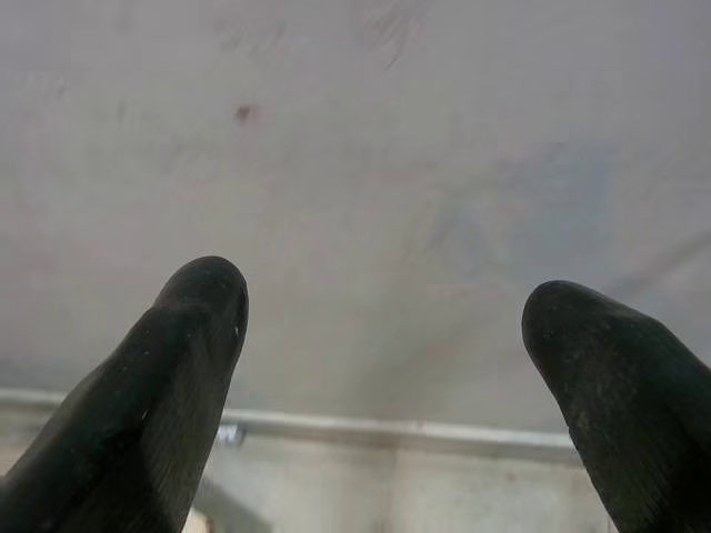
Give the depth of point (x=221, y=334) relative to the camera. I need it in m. 0.086 m
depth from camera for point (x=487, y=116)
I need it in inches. 12.2 in
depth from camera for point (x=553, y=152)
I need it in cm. 32.5 cm
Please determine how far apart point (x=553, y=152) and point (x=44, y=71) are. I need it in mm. 366 mm
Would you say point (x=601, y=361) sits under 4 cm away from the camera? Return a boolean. false
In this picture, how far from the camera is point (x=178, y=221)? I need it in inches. 16.5 in
